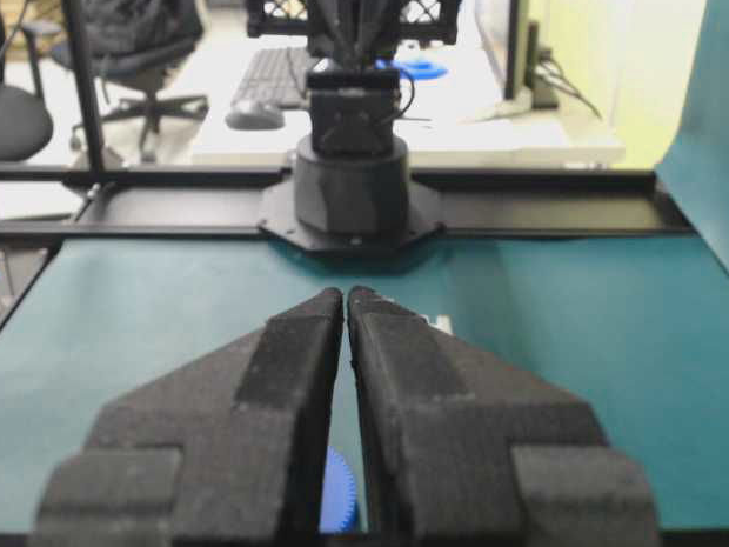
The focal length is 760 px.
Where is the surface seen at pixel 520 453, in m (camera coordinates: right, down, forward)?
(0.016, 0.019, 0.081)

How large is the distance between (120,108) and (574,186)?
303.5 centimetres

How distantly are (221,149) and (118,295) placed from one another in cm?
46.7

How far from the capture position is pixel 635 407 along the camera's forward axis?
0.600 meters

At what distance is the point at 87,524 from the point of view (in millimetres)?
75

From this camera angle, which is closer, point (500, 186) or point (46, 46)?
point (500, 186)

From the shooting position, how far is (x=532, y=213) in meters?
0.923

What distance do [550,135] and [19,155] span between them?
1.496 m

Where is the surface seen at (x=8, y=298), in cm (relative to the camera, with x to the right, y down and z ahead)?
(-36.5, 2.5, 78.1)

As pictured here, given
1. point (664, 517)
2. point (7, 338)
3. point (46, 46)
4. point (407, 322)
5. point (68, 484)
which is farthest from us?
point (46, 46)

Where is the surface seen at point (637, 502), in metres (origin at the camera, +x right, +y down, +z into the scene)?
(0.028, 0.024, 0.079)

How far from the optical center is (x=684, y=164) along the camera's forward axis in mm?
939

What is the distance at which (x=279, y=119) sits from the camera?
4.116 feet

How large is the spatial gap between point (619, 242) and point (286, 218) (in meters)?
0.372

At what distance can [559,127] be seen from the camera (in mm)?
1268

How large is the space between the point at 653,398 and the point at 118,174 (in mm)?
710

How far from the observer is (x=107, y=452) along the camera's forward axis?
81 millimetres

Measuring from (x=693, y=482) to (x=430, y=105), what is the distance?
0.929 metres

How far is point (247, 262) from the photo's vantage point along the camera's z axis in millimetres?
807

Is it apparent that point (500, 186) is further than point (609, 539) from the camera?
Yes

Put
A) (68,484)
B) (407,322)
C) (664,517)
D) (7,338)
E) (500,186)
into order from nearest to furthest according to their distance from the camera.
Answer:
(68,484) < (407,322) < (664,517) < (7,338) < (500,186)

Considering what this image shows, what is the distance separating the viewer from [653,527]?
0.080 m

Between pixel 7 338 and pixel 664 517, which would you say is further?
pixel 7 338
